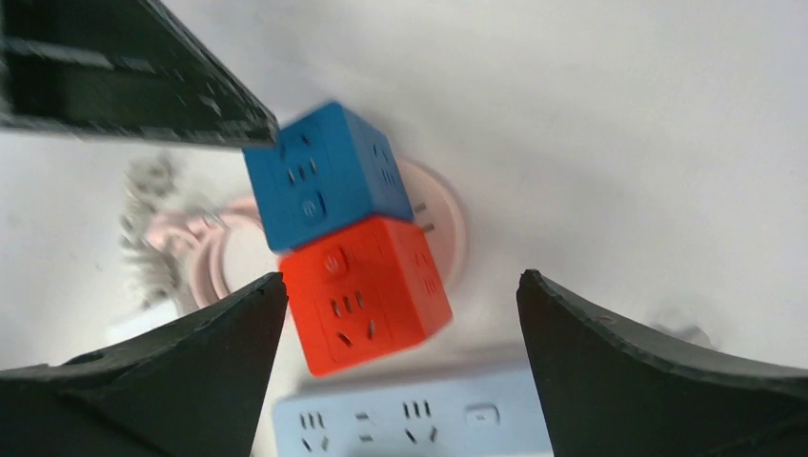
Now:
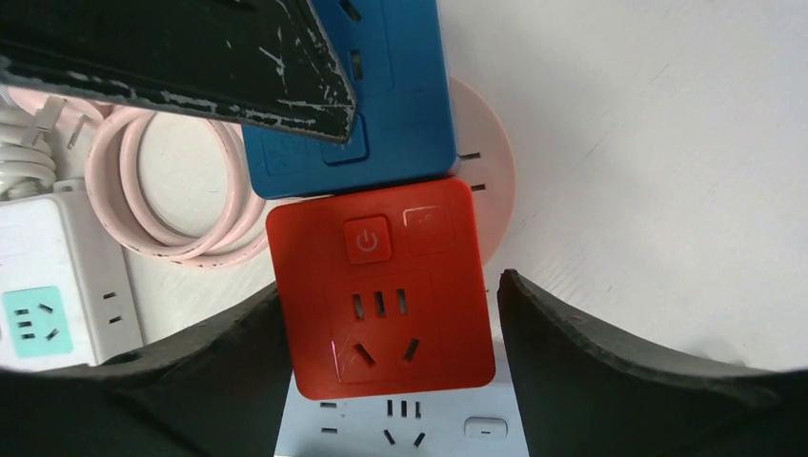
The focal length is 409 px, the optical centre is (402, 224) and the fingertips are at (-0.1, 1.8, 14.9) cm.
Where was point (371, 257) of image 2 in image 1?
[336, 275]
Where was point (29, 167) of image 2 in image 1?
[157, 283]
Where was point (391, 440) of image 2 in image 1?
[412, 439]
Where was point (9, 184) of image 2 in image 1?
[147, 296]
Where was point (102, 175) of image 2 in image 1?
[199, 277]
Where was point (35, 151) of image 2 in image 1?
[162, 273]
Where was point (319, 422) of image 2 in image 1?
[358, 432]
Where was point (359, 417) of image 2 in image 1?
[386, 423]
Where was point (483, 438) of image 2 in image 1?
[480, 424]
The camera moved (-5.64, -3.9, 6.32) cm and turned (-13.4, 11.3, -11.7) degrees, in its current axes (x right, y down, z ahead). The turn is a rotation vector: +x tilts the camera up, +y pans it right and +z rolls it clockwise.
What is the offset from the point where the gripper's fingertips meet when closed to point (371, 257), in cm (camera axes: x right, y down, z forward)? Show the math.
Match in image 1: (336, 275)
Lens distortion: small
Corrected for the turn = (336, 275) rotated by (13.4, -11.3, 11.7) degrees = (250, 155)
Disparity in x = 250 - 371 = -121 px
Pixels from centre = 250 - 402 = -152 px
Depth = (focal length * move right - pixels from centre * move ahead) / disparity = (409 * (-5.64) - (-152) * 6.32) / (-121) = (-2306.76 - (-960.64)) / (-121) = -1346.12 / (-121) = 11.1 cm
Right of the camera = (x - centre x) * depth / focal length = (371 - 402) * 11.1 / 409 = -0.8 cm
Down from the camera = (y - centre y) * depth / focal length = (257 - 224) * 11.1 / 409 = 0.9 cm
From the fingertips = (right, down, depth) - fingertips = (-0.8, 0.9, 11.1) - (-0.1, 1.8, 14.9) = (-0.7, -0.9, -3.8) cm
If I closed now, would that point be between the fingertips? no
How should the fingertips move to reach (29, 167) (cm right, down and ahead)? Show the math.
Match in image 1: (157, 283)
Lens distortion: small
Corrected for the turn = (157, 283) rotated by (13.4, -11.3, 11.7) degrees = (30, 120)
Disparity in y = 120 - 167 = -47 px
Pixels from centre = 120 - 224 = -104 px
Depth = (focal length * move down - pixels from centre * move ahead) / disparity = (409 * (-3.9) - (-104) * 6.32) / (-47) = (-1595.1 - (-657.28)) / (-47) = -937.82 / (-47) = 20.0 cm
Right of the camera ≈ -18.4 cm
Down from the camera ≈ -2.7 cm
From the fingertips = (right, down, depth) - fingertips = (-18.4, -2.7, 20.0) - (-0.1, 1.8, 14.9) = (-18.3, -4.5, 5.1) cm
If I closed now, would that point be between the fingertips? no
